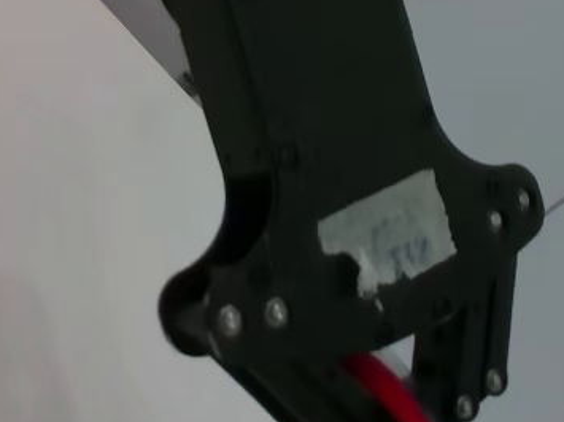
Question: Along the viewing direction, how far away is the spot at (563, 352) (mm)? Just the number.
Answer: 714

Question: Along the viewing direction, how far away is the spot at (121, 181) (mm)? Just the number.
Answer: 604

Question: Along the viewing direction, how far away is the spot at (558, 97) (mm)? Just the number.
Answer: 831

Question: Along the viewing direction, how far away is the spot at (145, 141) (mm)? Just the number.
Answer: 695

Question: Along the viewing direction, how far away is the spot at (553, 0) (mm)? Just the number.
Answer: 891

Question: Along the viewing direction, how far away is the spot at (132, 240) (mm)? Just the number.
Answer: 556

